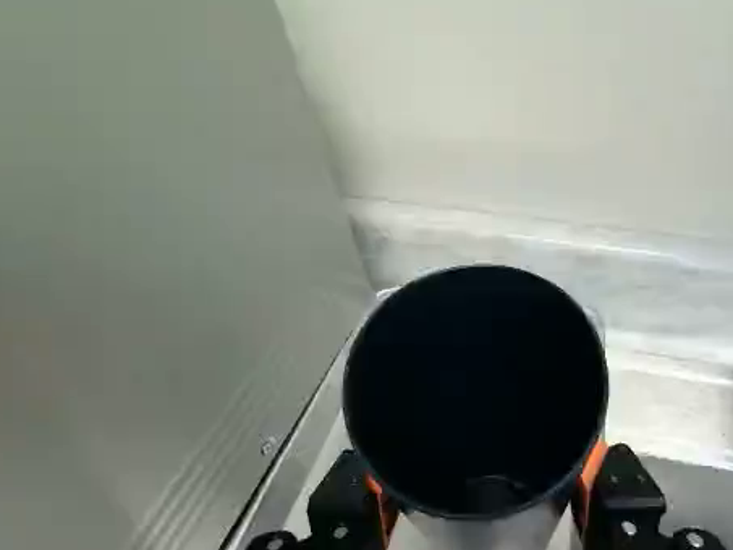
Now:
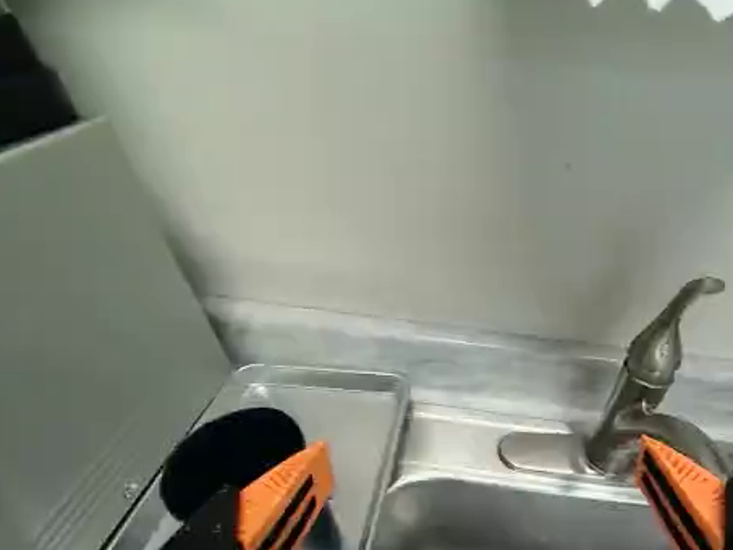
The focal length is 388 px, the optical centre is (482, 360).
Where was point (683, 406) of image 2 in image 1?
out of view
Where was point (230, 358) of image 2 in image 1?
[370, 279]
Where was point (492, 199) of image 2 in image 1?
out of view
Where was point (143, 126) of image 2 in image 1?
out of view
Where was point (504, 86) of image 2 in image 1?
out of view
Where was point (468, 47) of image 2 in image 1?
out of view
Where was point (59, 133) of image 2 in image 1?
out of view
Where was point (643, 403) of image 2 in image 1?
out of view
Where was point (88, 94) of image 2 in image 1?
out of view
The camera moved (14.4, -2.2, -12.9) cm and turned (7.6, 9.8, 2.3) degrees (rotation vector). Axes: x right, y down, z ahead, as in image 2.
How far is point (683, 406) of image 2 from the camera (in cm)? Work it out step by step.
Same point in image 1: out of view, so can't triangulate
Estimated depth: about 51.4 cm
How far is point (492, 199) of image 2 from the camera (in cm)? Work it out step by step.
Same point in image 1: out of view, so can't triangulate
Estimated depth: about 38.2 cm
